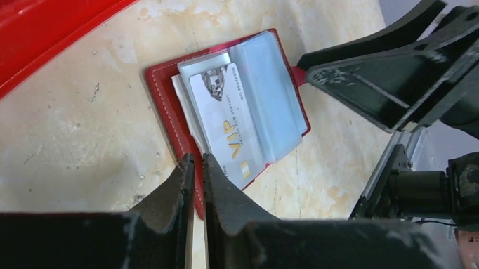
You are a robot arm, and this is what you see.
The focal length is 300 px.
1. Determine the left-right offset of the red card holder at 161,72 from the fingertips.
2.3 centimetres to the left
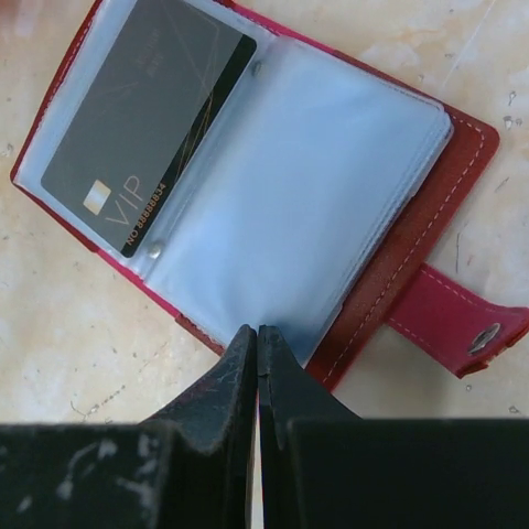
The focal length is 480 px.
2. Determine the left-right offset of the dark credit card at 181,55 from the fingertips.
2.8 centimetres to the left
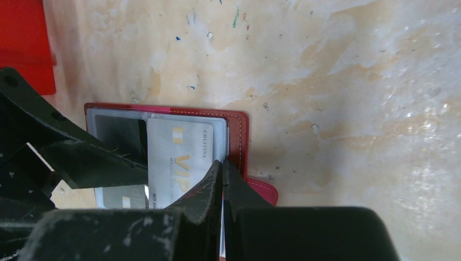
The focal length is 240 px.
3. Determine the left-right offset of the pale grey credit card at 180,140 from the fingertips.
3.0 centimetres to the left
